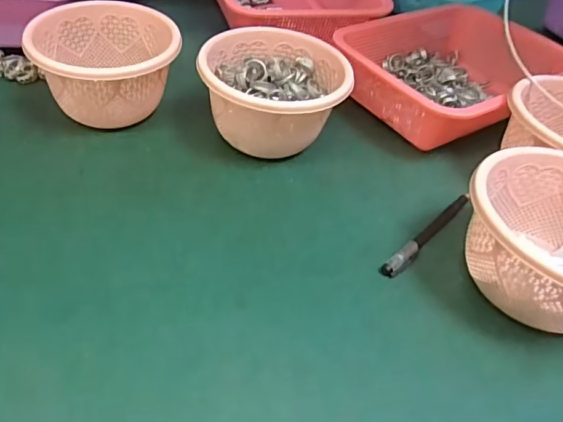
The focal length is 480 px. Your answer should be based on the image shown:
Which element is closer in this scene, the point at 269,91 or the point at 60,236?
the point at 60,236

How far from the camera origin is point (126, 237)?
39.9 centimetres

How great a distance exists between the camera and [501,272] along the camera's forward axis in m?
0.366

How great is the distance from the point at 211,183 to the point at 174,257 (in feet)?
0.320

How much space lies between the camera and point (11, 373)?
0.302 metres

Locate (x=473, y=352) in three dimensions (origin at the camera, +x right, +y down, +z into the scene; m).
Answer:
(0.141, 0.105, 0.376)

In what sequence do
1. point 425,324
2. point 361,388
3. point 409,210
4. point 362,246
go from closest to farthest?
point 361,388 → point 425,324 → point 362,246 → point 409,210

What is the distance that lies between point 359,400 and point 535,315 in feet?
0.476

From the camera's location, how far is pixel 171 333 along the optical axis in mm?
343

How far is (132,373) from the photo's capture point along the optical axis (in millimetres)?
319

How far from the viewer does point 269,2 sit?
29.66 inches

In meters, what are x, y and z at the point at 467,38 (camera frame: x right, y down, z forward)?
(0.259, -0.242, 0.681)

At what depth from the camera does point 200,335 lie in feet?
1.134

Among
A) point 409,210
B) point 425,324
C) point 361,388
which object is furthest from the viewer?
point 409,210

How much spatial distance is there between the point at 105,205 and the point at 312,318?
207 mm

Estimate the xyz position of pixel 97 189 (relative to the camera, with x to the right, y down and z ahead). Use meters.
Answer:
(-0.172, -0.020, 0.432)

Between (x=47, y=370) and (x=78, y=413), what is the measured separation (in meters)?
0.037

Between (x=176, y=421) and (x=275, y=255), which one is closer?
(x=176, y=421)

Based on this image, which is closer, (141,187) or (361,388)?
(361,388)

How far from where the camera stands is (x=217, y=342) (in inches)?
13.53

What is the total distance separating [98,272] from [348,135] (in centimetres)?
30.7

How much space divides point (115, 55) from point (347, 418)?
0.450m

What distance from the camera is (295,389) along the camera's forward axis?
1.087ft
